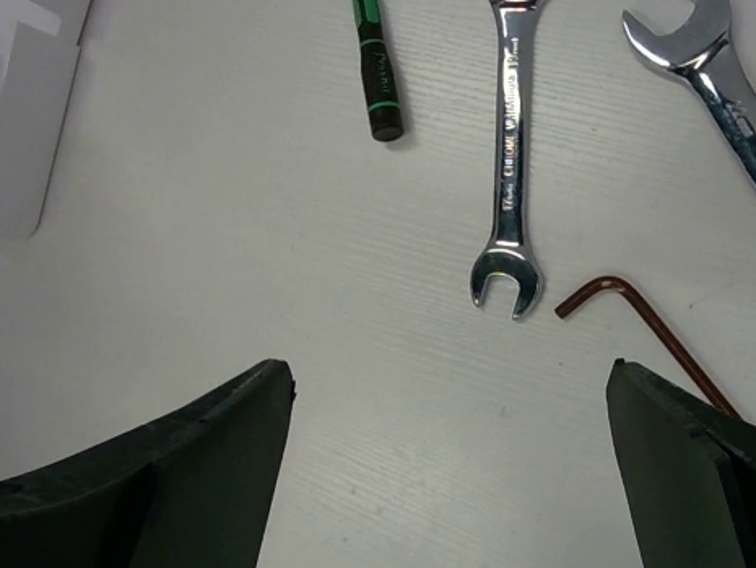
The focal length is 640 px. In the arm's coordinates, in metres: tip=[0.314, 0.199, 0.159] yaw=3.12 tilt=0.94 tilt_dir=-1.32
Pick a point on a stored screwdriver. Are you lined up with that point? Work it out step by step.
Stored screwdriver: pixel (378, 69)
Going straight down, the gripper lands at: (566, 342)
Gap right in the image ≈ -0.088 m
Gap up in the image ≈ 0.134 m
Image right, in the arm's axes = (cos(yaw), sin(yaw)) = (cos(3.12), sin(3.12)) = (-1.000, 0.022)
Image up, in the arm's axes = (-sin(yaw), cos(yaw)) = (-0.022, -1.000)
Move = gap right * image right + gap up * image up = -0.088 * (-1.000, 0.022) + 0.134 * (-0.022, -1.000) = (0.085, -0.136) m
New position = tip + move = (0.314, 0.199) + (0.085, -0.136) = (0.399, 0.063) m
Length of the move = sqrt(0.085^2 + (-0.136)^2) = 0.160 m
Lined up (within 0.02 m)? 0.160 >= 0.02, so no
